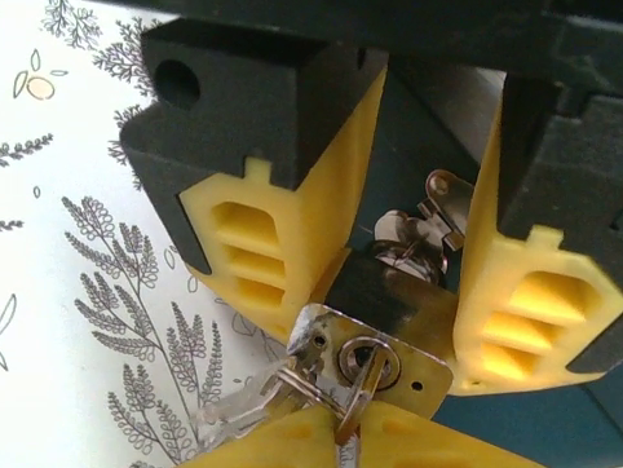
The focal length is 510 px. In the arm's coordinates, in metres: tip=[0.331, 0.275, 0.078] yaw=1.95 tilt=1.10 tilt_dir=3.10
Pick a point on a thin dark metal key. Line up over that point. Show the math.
Thin dark metal key: pixel (369, 376)
Where the gripper would land: (199, 458)
Error right in the image ≈ -0.002 m
Error up in the image ≈ 0.007 m
Image right, in the arm's axes = (cos(yaw), sin(yaw)) = (cos(1.95), sin(1.95)) = (-0.370, 0.929)
Image up, in the arm's axes = (-sin(yaw), cos(yaw)) = (-0.929, -0.370)
Move = error right · image right + error up · image up = -0.002 · (-0.370, 0.929) + 0.007 · (-0.929, -0.370) = (-0.006, -0.004) m
Goal = tip + move = (0.331, 0.275) + (-0.006, -0.004) = (0.325, 0.271) m
Length of the move = √((-0.006)² + (-0.004)²) = 0.007 m
Lined up already (within 0.02 m)? 0.007 < 0.02, so yes
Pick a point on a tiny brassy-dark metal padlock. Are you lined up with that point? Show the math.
Tiny brassy-dark metal padlock: pixel (411, 366)
Where the gripper would land: (199, 458)
Error right in the image ≈ 0.006 m
Error up in the image ≈ 0.010 m
Image right, in the arm's axes = (cos(yaw), sin(yaw)) = (cos(1.95), sin(1.95)) = (-0.370, 0.929)
Image up, in the arm's axes = (-sin(yaw), cos(yaw)) = (-0.929, -0.370)
Move = error right · image right + error up · image up = 0.006 · (-0.370, 0.929) + 0.010 · (-0.929, -0.370) = (-0.012, 0.002) m
Goal = tip + move = (0.331, 0.275) + (-0.012, 0.002) = (0.319, 0.277) m
Length of the move = √((-0.012)² + 0.002²) = 0.012 m
Lined up (within 0.02 m)? 0.012 < 0.02, so yes
